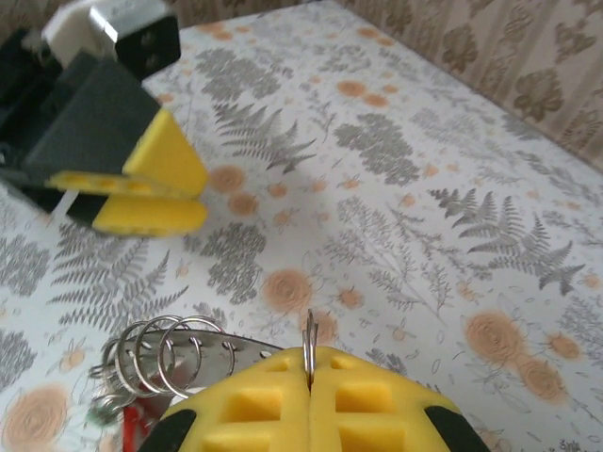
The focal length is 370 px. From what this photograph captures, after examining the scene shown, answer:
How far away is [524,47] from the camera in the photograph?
48.1 centimetres

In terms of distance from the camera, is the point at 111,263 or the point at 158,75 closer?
the point at 111,263

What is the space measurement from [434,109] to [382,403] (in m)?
0.49

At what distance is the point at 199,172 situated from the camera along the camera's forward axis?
174mm

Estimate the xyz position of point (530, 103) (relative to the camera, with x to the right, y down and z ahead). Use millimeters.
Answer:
(312, -169, 501)

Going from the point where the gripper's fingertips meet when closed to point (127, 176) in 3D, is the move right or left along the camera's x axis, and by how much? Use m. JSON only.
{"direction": "left", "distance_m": 0.073}

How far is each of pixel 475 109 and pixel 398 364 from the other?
14.95 inches

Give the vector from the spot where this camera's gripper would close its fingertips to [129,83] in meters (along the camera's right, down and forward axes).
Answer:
(-0.076, -0.097, 0.064)

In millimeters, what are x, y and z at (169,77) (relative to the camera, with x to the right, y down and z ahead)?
(-189, -207, 510)

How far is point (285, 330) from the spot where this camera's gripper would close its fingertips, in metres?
0.20

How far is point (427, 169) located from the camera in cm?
41.8

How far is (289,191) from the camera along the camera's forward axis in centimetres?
38.5

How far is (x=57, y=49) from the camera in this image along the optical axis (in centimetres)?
18.3

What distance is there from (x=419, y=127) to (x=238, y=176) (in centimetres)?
23.9

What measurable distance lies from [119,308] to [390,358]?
0.721ft

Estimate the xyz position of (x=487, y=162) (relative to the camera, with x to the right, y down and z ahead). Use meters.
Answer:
(0.216, -0.075, 0.431)

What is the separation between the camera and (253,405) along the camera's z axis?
0.07 meters

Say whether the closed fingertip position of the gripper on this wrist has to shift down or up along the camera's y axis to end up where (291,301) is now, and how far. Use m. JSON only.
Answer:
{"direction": "down", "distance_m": 0.028}

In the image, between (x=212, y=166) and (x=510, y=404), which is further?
(x=212, y=166)

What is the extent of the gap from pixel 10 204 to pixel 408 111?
0.47m

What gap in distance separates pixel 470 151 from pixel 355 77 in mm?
200

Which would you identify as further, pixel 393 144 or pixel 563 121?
pixel 563 121

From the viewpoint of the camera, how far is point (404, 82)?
0.53 m

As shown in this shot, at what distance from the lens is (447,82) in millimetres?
539

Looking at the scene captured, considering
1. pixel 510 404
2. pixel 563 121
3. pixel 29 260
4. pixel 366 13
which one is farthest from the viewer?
pixel 366 13

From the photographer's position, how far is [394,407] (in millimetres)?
67

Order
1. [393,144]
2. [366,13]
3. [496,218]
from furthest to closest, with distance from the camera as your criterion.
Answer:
1. [366,13]
2. [393,144]
3. [496,218]
